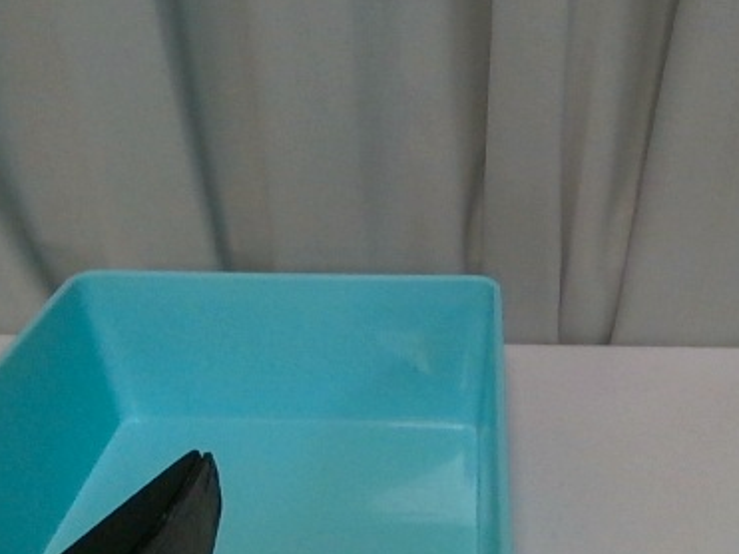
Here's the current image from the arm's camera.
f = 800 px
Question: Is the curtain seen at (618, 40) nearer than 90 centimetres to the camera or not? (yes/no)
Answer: Yes.

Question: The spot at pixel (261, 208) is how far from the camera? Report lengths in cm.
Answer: ~50.8 centimetres.

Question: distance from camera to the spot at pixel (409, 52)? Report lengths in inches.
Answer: ~17.3 inches.

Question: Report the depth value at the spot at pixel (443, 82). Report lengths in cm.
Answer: ~44.8 centimetres.

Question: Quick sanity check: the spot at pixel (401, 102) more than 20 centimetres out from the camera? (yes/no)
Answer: Yes.

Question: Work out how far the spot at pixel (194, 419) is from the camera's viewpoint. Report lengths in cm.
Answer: ~49.8 centimetres.

